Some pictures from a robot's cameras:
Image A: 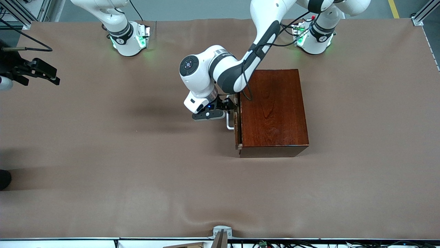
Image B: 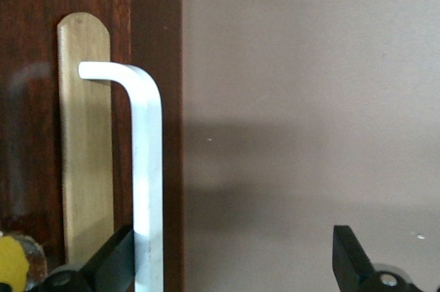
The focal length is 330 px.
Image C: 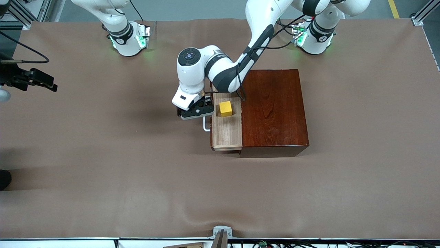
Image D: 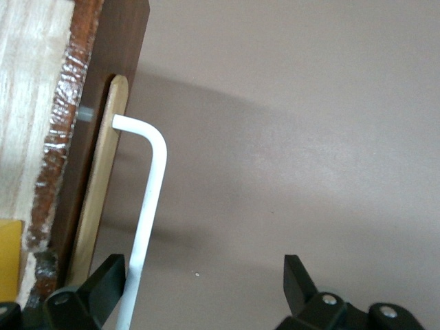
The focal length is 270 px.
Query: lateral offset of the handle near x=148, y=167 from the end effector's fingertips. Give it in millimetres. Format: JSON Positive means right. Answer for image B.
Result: {"right_mm": -34}
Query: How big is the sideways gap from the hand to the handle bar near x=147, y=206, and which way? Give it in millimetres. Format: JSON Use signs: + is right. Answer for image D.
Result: {"right_mm": -28}
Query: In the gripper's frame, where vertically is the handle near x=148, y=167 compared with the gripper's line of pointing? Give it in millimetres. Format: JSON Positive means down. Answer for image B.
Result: {"down_mm": -45}
